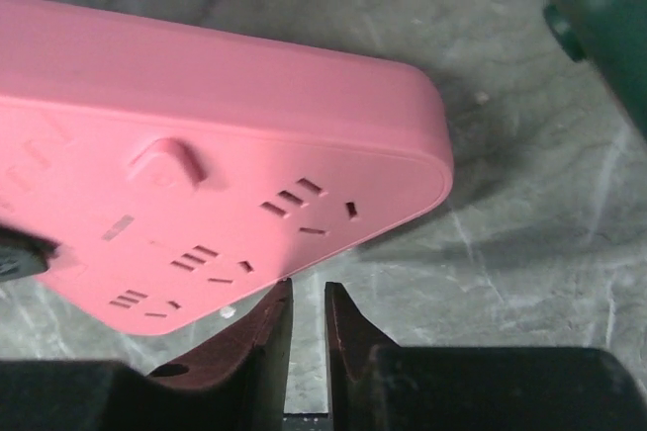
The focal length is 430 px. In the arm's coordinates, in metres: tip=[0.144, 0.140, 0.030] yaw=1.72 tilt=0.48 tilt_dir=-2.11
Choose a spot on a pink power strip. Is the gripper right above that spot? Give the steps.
Pink power strip: at (206, 153)
Going straight down, the gripper lands at: (331, 256)
Offset right in the picture ≈ -0.006 m
Offset up in the picture ≈ 0.063 m
Picture right, in the arm's axes = (cos(yaw), sin(yaw)) = (cos(1.72), sin(1.72)) = (-0.149, 0.989)
Picture up, in the arm's axes = (-sin(yaw), cos(yaw)) = (-0.989, -0.149)
Move = offset right × picture right + offset up × picture up = -0.006 × (-0.149, 0.989) + 0.063 × (-0.989, -0.149) = (-0.061, -0.015) m
New position = tip + move = (0.144, 0.140) + (-0.061, -0.015) = (0.083, 0.125) m
Length of the move = √((-0.061)² + (-0.015)²) = 0.063 m
Lined up (within 0.02 m)? 0.063 ≥ 0.02, so no
